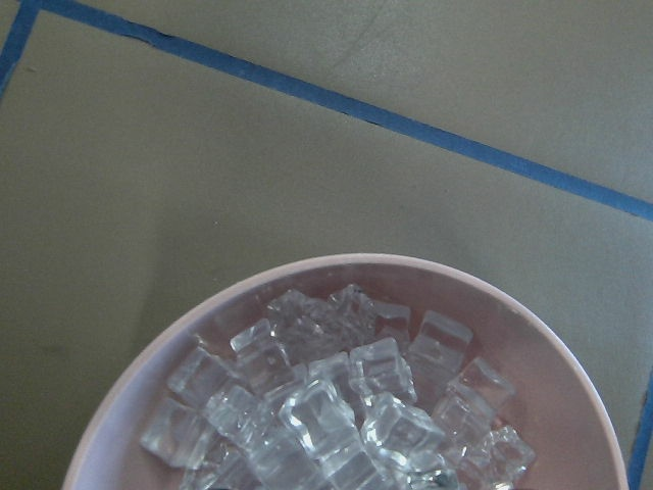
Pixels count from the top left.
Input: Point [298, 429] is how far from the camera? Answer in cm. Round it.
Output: 19
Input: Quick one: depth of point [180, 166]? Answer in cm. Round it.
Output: 25
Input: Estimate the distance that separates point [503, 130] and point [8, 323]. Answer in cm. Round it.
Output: 29
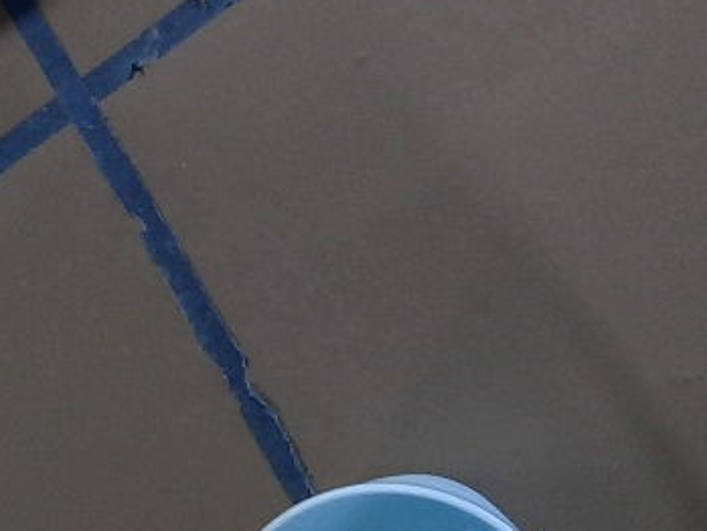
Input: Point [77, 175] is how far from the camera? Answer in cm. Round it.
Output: 29
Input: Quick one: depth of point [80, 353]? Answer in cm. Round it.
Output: 28
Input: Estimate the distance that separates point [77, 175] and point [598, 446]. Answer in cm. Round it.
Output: 17
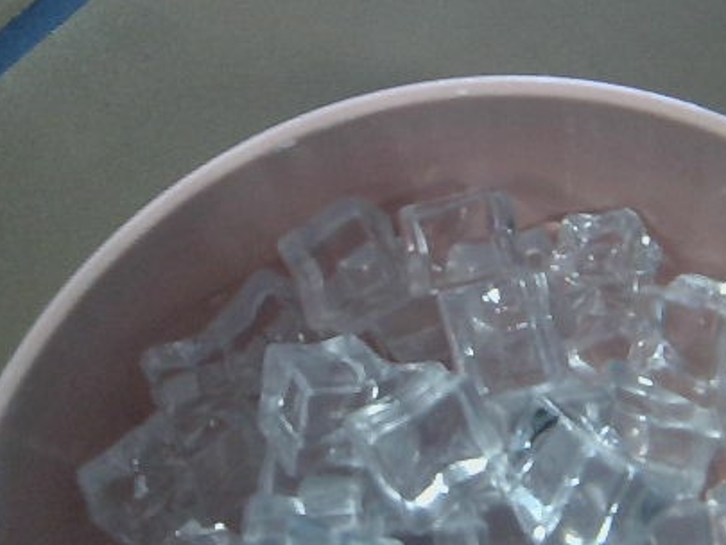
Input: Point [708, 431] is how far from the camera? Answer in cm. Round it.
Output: 18
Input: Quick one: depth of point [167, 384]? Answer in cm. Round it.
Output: 19
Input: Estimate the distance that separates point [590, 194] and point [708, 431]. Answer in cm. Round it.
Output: 6
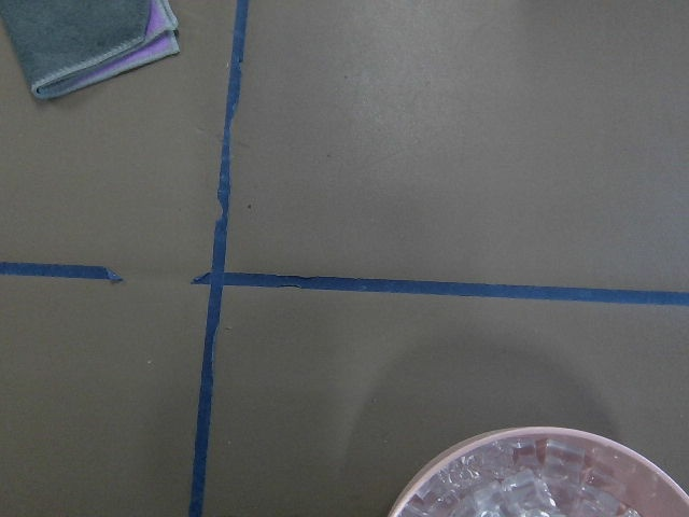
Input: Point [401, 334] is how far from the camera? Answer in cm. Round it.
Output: 38
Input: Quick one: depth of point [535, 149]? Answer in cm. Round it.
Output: 40
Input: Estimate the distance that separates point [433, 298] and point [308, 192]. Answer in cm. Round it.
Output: 13
